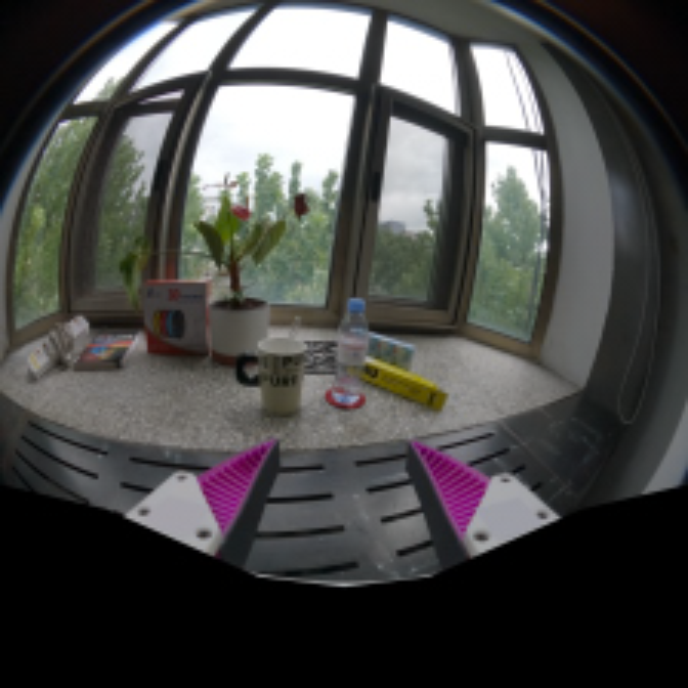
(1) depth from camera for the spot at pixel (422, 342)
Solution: about 107.7 centimeters
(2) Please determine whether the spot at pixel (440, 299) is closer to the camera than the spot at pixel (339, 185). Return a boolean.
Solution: false
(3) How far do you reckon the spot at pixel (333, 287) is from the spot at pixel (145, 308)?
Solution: about 71.2 centimeters
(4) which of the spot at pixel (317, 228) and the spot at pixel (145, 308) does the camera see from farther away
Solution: the spot at pixel (317, 228)
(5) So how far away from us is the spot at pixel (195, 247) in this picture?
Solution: about 88.1 centimeters
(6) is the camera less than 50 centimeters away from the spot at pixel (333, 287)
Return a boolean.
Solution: false
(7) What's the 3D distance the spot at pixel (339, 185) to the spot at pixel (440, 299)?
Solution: about 70.0 centimeters
